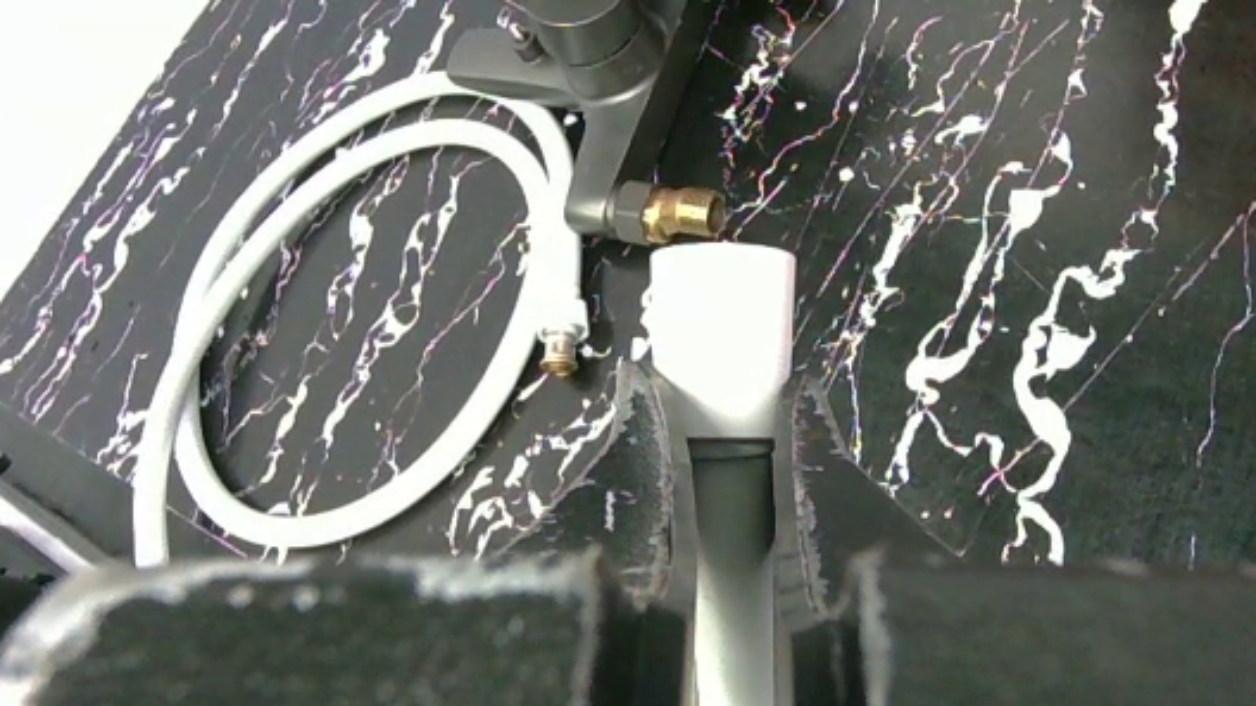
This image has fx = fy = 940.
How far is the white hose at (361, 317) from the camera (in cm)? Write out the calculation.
Actual size ≈ 29.6 cm
Edges: (134, 549), (554, 122)
Size in pixels = sqrt((554 - 134)^2 + (549 - 122)^2) = 599 px
Depth = focal length * actual size / size in pixels = 940 * 29.6 / 599 = 46.5 cm
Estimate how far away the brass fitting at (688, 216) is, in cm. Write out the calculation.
Actual size ≈ 3.5 cm
Edges: (643, 216), (724, 216)
Size in pixels = 724 - 643 = 81 px
Depth = focal length * actual size / size in pixels = 940 * 3.5 / 81 = 40.6 cm
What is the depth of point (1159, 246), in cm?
33.8
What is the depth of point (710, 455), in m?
0.134
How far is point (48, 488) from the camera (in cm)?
54.0
